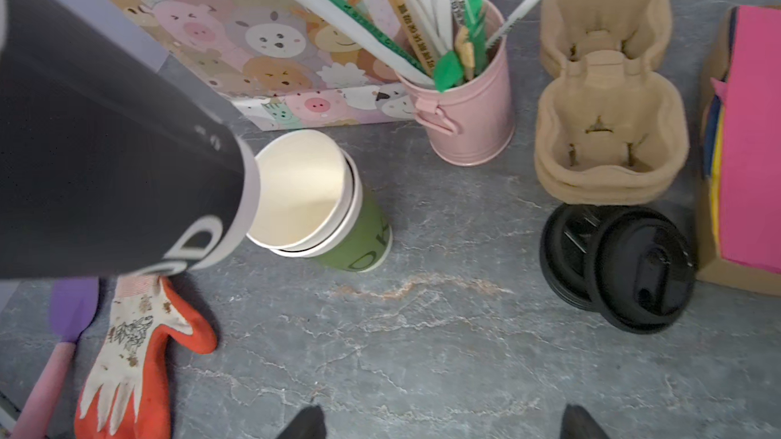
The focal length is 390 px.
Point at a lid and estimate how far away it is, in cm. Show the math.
Pixel: (639, 262)
Edge pixels: (592, 237), (686, 304)
Size in the image = √((686 − 592)² + (304 − 237)²) = 115 px
True size ≈ 8.1 cm
Depth = focal length × true size / size in the image = 390 × 8.1 / 115 = 27.5 cm
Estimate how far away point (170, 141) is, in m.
0.11
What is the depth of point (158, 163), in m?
0.11
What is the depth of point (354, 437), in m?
0.33
